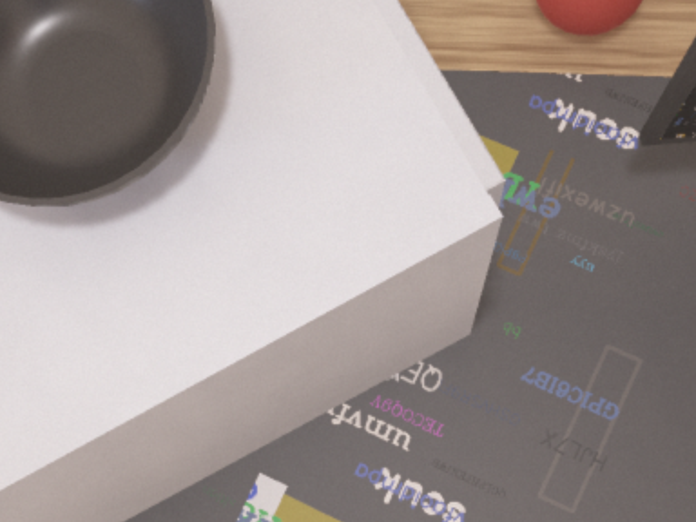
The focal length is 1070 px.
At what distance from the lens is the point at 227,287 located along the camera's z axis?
0.442 metres

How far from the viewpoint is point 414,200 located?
44.5 cm

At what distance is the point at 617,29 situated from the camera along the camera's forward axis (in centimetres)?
76.8

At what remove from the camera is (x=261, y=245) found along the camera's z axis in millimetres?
445

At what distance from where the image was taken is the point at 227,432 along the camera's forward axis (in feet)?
1.928

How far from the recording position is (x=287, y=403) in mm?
601

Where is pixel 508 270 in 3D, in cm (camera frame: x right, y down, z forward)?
(10.8, 0.7, 73.5)

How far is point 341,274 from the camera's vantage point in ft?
1.443

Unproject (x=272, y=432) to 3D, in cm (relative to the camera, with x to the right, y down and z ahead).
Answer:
(-4.8, 10.9, 68.0)

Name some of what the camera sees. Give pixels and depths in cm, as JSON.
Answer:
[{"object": "bowl", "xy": [55, 49], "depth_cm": 46.7}]

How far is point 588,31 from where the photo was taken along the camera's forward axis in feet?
2.412
